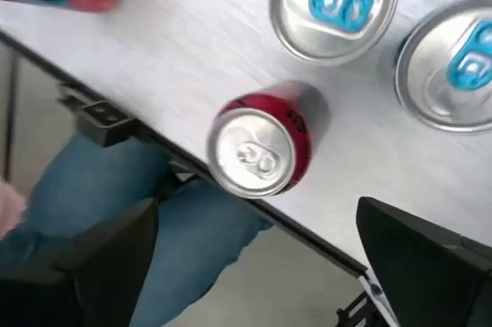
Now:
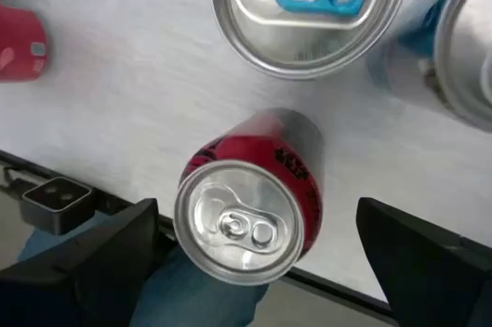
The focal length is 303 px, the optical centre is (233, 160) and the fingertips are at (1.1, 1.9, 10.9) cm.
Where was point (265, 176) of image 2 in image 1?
[277, 126]
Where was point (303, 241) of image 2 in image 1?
[292, 176]
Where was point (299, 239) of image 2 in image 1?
[289, 174]
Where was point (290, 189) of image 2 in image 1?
[292, 138]
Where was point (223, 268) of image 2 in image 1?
[233, 184]
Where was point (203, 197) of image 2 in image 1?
[230, 131]
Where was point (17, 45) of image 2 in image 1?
out of view
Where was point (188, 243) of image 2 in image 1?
[211, 162]
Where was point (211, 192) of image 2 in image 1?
[237, 129]
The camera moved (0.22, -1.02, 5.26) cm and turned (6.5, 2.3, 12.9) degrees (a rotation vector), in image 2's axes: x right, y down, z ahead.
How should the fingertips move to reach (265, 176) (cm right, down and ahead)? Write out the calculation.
Match in image 1: (277, 126)
Lens distortion: small
Without the rotation = (277, 126) rotated by (-6.5, -2.3, -12.9) degrees = (260, 153)
Shift in y = 153 - 176 = -23 px
Pixels from centre = 153 - 160 = -7 px
Depth = (focal length * move down - pixels from centre * move ahead) / shift = (303 * (-1.02) - (-7) * 5.26) / (-23) = (-309.06 - (-36.82)) / (-23) = -272.24 / (-23) = 11.8 cm
Right of the camera = (x - centre x) * depth / focal length = (265 - 233) * 11.8 / 303 = 1.2 cm
Down from the camera = (y - centre y) * depth / focal length = (176 - 160) * 11.8 / 303 = 0.6 cm
Offset = (right, down, depth) - fingertips = (1.2, 0.6, 11.8) - (1.1, 1.9, 10.9) = (0.1, -1.3, 0.9) cm
If I closed now, would that point be between the fingertips? maybe
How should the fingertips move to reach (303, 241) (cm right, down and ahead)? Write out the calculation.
Match in image 1: (292, 176)
Lens distortion: small
Without the rotation = (292, 176) rotated by (-6.5, -2.3, -12.9) degrees = (286, 198)
Shift in y = 198 - 241 = -43 px
Pixels from centre = 198 - 160 = 38 px
Depth = (focal length * move down - pixels from centre * move ahead) / shift = (303 * (-1.02) - 38 * 5.26) / (-43) = (-309.06 - 199.88) / (-43) = -508.94 / (-43) = 11.8 cm
Right of the camera = (x - centre x) * depth / focal length = (303 - 233) * 11.8 / 303 = 2.7 cm
Down from the camera = (y - centre y) * depth / focal length = (241 - 160) * 11.8 / 303 = 3.2 cm
Offset = (right, down, depth) - fingertips = (2.7, 3.2, 11.8) - (1.1, 1.9, 10.9) = (1.6, 1.3, 0.9) cm
If I closed now, would that point be between the fingertips? maybe
